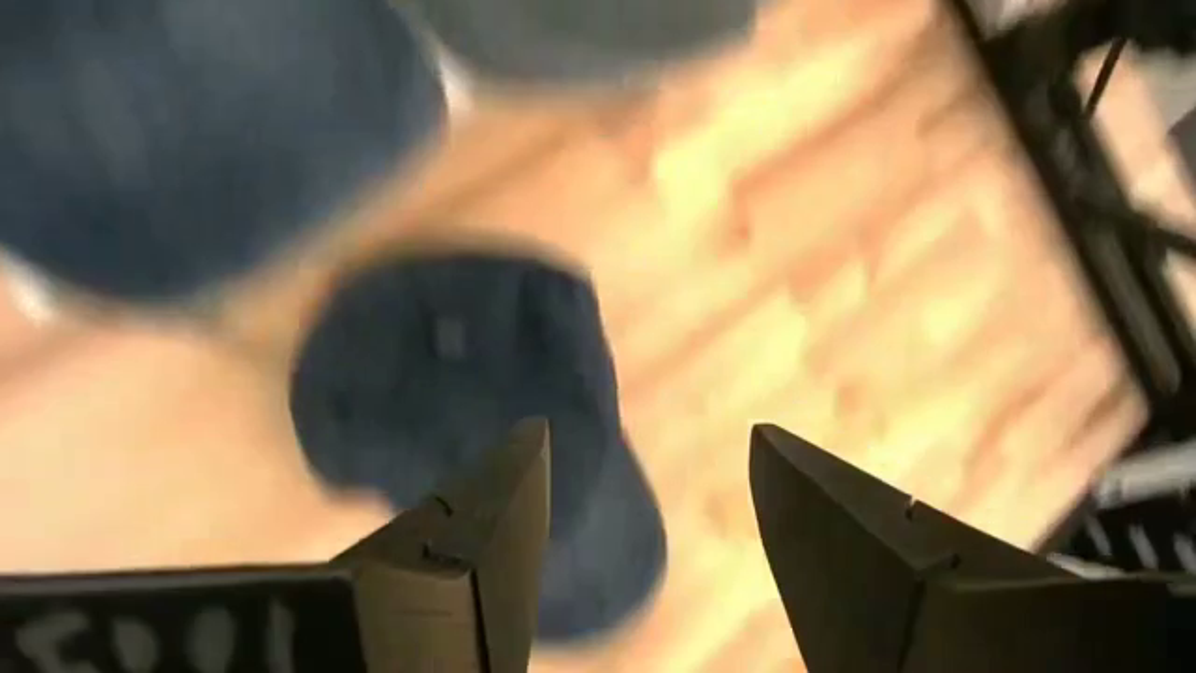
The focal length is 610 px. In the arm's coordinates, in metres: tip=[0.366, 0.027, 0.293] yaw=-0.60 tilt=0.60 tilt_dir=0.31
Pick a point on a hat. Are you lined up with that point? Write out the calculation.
Hat: pixel (458, 402)
Spot straight below the gripper: (446, 423)
Offset right in the image ≈ 0.007 m
Offset up in the image ≈ 0.012 m
Image right, in the arm's axes = (cos(yaw), sin(yaw)) = (cos(-0.60), sin(-0.60)) = (0.825, -0.565)
Image up, in the arm's axes = (-sin(yaw), cos(yaw)) = (0.565, 0.825)
Move = offset right × image right + offset up × image up = 0.007 × (0.825, -0.565) + 0.012 × (0.565, 0.825) = (0.013, 0.006) m
New position = tip + move = (0.366, 0.027) + (0.013, 0.006) = (0.379, 0.033) m
Length of the move = √(0.013² + 0.006²) = 0.014 m
Lined up (within 0.02 m)? 0.014 < 0.02, so yes
